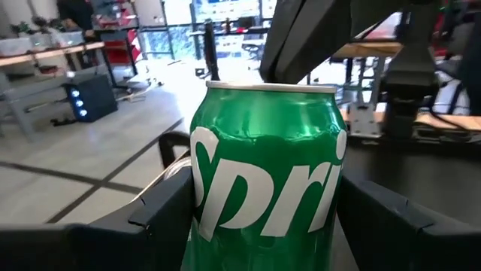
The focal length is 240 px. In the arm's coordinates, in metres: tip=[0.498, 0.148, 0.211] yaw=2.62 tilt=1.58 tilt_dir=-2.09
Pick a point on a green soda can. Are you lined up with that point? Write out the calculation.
Green soda can: at (267, 173)
Spot straight below the gripper: (265, 180)
Error right in the picture ≈ 0.000 m
Error up in the picture ≈ -0.029 m (measured in the arm's xy plane; from this camera angle, the point appears above the landing spot)
Picture right, in the arm's axes = (cos(yaw), sin(yaw)) = (cos(2.62), sin(2.62)) = (-0.867, 0.498)
Picture up, in the arm's axes = (-sin(yaw), cos(yaw)) = (-0.498, -0.867)
Move = error right * picture right + error up * picture up = 0.000 * (-0.867, 0.498) + (-0.029) * (-0.498, -0.867) = (0.014, 0.025) m
Target = tip + move = (0.498, 0.148) + (0.014, 0.025) = (0.512, 0.173) m
Distance to move = sqrt(0.014^2 + 0.025^2) = 0.029 m
Lined up (within 0.02 m)? 0.029 >= 0.02, so no
